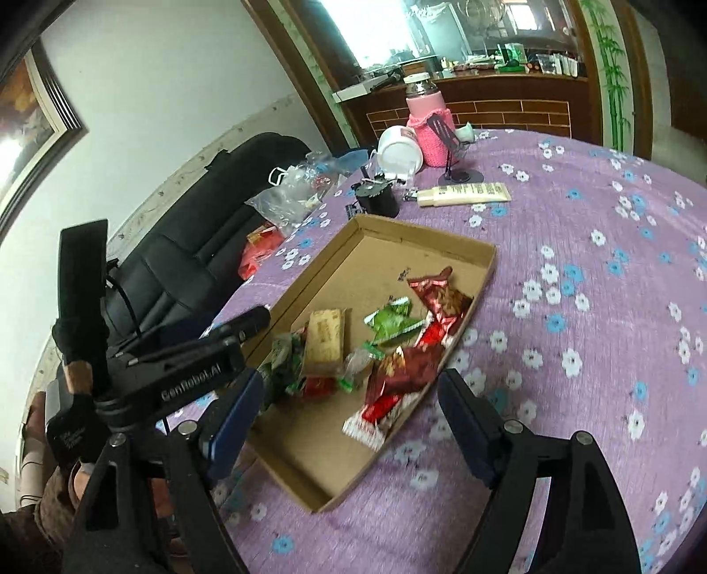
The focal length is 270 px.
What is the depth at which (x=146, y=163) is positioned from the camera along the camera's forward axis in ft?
3.103

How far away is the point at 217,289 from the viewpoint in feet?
3.434

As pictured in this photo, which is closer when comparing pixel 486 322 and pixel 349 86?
pixel 486 322

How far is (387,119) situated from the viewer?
110.3 centimetres

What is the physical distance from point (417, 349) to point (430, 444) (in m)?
0.081

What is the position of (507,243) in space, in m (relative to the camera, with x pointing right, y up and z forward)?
(0.189, 0.065, 0.283)

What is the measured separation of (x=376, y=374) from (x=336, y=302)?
0.434 feet

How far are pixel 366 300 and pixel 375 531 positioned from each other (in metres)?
0.242

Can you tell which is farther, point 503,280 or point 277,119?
point 277,119

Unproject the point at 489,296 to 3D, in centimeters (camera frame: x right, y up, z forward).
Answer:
(14.3, 0.1, 25.2)

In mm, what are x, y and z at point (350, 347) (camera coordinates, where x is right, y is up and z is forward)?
(1, -52, 281)

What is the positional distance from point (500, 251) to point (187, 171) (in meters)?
1.446

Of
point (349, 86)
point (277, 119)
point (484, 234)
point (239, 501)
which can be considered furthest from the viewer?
point (277, 119)

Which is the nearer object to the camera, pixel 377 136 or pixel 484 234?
pixel 484 234

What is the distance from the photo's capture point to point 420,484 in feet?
0.567

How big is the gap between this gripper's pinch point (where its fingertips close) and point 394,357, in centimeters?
9.2

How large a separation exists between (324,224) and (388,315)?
0.896ft

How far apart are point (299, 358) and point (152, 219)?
1281 millimetres

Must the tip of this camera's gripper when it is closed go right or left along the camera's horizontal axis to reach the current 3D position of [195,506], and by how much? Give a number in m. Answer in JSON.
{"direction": "left", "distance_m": 0.038}

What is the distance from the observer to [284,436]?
0.247 m

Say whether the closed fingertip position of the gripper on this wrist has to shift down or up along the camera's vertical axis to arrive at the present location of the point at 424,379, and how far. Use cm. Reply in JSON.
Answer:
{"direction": "down", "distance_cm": 2.4}

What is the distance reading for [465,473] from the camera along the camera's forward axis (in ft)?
0.542

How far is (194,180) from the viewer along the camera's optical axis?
3.788 ft

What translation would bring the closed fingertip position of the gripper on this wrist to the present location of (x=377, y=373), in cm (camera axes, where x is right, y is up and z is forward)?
(2.1, -2.6, 9.0)

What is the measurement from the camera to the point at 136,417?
0.261ft

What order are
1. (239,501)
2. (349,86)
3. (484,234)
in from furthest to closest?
(349,86) > (484,234) > (239,501)

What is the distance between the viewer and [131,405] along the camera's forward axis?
0.258 feet
